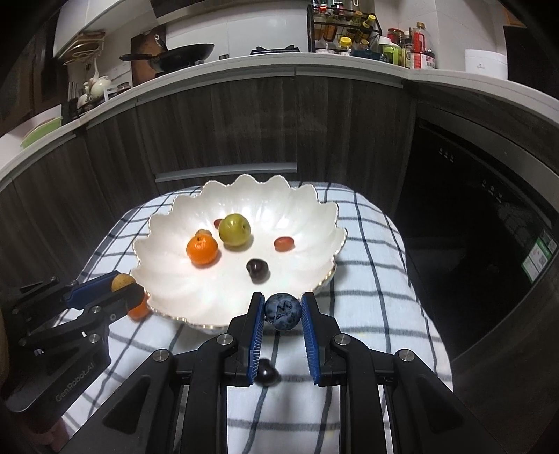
What's the z-distance of the spot at pixel <212, 205> from the camera?
Answer: 363 millimeters
The spot at pixel <329, 131> — depth?
Answer: 634 millimeters
What distance separates the spot at pixel <196, 88> from the camera?
Answer: 535 millimeters
Give the depth of the spot at pixel <280, 150> relative to the camera.
Answer: 690 millimeters
